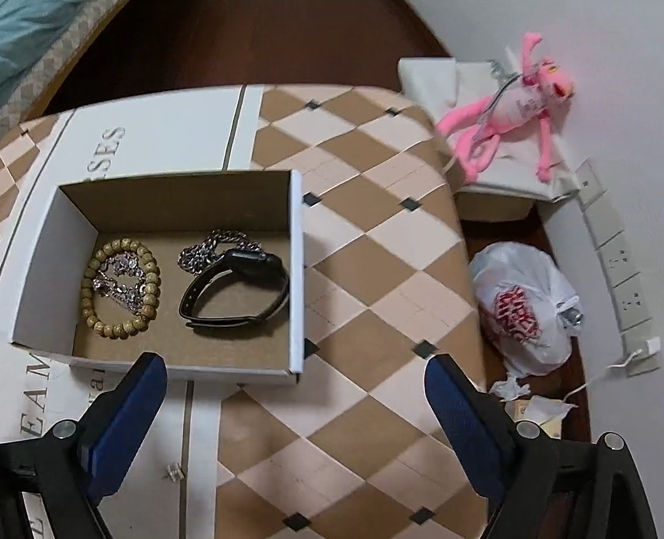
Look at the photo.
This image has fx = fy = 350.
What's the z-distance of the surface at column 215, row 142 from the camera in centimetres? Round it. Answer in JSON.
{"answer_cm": 30}
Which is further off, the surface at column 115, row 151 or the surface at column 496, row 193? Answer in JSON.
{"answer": "surface at column 496, row 193"}
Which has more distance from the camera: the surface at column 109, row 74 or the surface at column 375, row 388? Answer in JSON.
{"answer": "surface at column 109, row 74"}
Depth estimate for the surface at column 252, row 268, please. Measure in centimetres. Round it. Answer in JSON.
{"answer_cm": 22}
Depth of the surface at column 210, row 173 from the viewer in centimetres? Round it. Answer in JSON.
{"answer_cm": 20}
